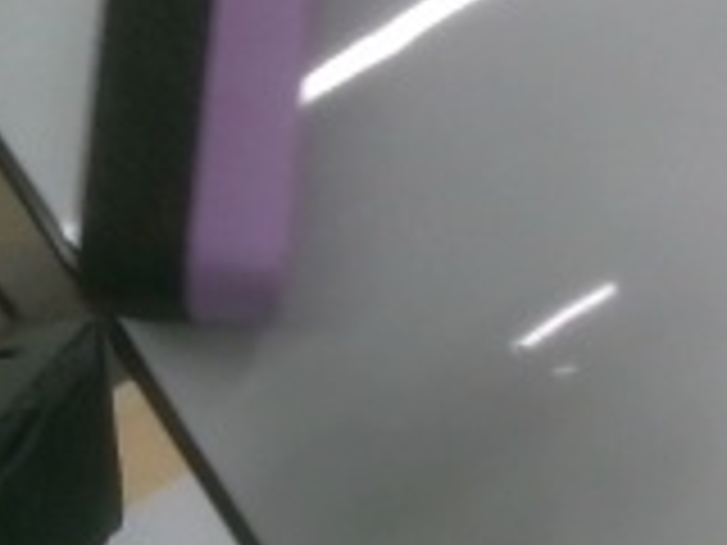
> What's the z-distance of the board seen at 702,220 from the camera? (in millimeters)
about 195 mm
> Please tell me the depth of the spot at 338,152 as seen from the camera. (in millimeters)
about 186 mm
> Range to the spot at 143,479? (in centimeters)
about 39.4 cm
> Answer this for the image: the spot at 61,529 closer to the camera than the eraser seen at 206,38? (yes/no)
yes
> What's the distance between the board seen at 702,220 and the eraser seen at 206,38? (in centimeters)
about 10.8 cm
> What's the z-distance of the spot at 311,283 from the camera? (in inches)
about 7.2 in
